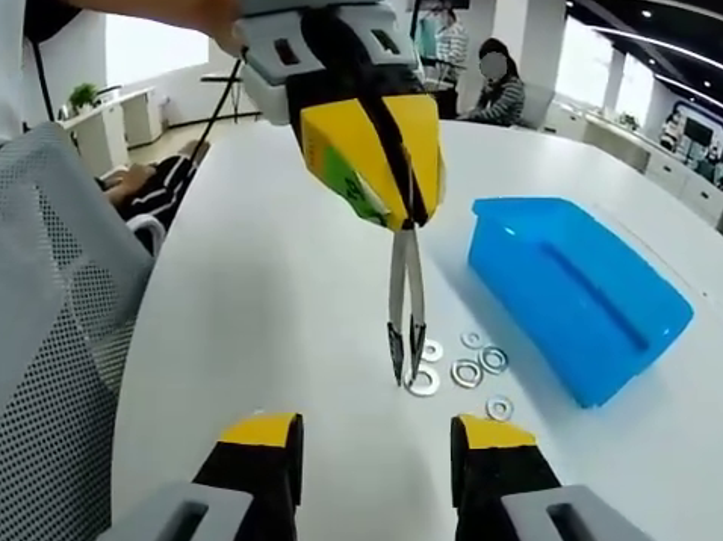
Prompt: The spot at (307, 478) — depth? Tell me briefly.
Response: In this image, the depth of the spot at (307, 478) is roughly 11.8 cm.

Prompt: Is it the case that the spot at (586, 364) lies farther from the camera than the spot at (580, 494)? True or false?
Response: true

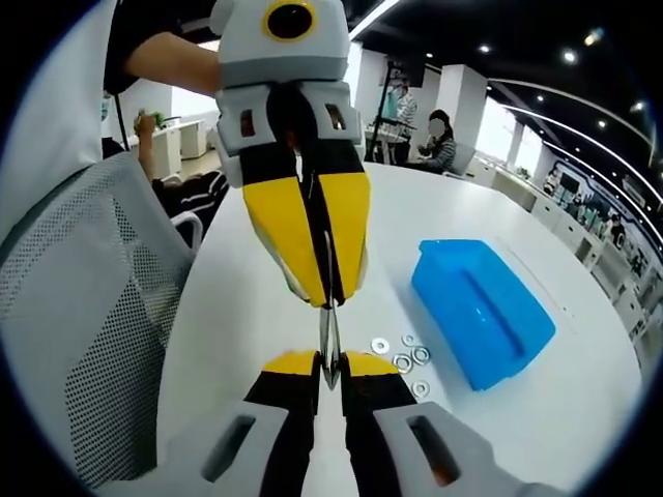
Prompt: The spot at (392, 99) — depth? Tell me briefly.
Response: In this image, the depth of the spot at (392, 99) is roughly 148.9 cm.

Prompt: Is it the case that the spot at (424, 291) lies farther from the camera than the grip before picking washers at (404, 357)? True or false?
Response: true

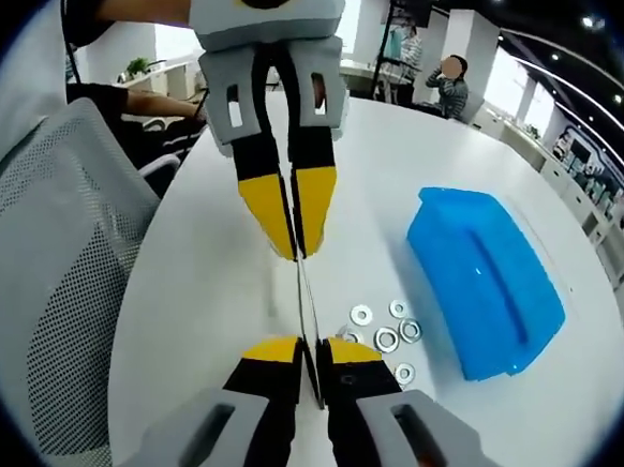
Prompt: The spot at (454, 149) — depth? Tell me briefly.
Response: In this image, the depth of the spot at (454, 149) is roughly 42.2 cm.

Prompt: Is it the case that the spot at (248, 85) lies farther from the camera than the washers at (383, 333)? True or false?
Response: false

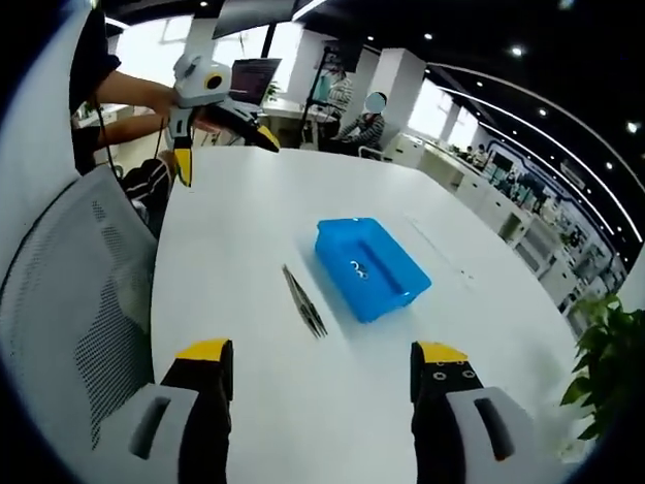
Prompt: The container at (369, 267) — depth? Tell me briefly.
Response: In this image, the depth of the container at (369, 267) is roughly 36.2 cm.

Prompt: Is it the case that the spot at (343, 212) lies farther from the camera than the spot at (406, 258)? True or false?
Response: true

